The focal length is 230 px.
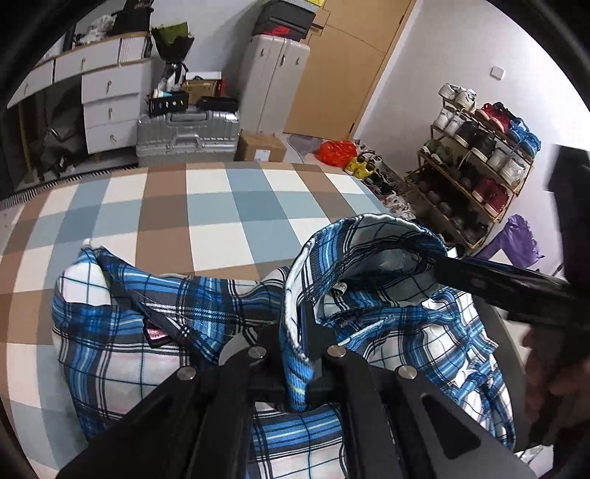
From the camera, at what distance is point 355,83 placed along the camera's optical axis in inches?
60.19

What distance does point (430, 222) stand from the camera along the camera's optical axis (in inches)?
50.99

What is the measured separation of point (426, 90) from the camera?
1.238 metres

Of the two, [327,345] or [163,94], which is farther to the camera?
[163,94]

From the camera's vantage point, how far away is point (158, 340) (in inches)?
6.12

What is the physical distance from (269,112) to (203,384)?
1.362 metres

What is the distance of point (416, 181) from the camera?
1340 millimetres

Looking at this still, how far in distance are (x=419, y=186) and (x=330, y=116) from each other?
1.055 metres

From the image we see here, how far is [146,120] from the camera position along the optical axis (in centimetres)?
72.0

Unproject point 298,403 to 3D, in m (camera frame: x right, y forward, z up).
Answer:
(0.001, 0.069, -0.054)

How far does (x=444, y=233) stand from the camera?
118.3 cm

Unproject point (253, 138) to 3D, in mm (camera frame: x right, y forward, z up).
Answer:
(-222, 1107, 632)

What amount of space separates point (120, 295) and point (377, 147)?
7.245ft

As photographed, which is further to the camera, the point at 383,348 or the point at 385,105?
the point at 385,105

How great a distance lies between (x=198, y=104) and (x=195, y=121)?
0.358 ft

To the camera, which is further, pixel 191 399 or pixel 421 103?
pixel 421 103

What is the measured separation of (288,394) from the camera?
69 millimetres

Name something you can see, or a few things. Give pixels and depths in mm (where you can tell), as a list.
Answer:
- checked bedcover (221, 206)
- silver suitcase (187, 132): 838 mm
- cardboard box (261, 147): 1069 mm
- shoe rack (475, 158)
